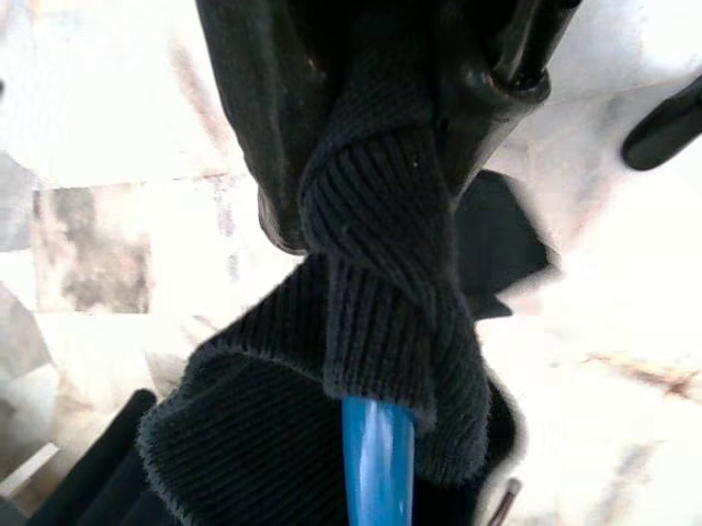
Query: Could you estimate how far point [423, 412] is from the camera? (in cm) Return JSON.
Result: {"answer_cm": 6.3}
Query: How far is point [163, 481] from where the picture was taken? (in cm) Return JSON.
Result: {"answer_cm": 8.0}
Query: What's the distance to point [613, 298] from the camera position? (in cm) Return JSON.
Result: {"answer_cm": 75.0}
Query: Say the depth of point [652, 290]. (in cm) Return JSON.
Result: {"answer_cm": 71.4}
Query: Can you tell if point [263, 335] is more than 3 cm away from the camera? Return JSON.
Result: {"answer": true}
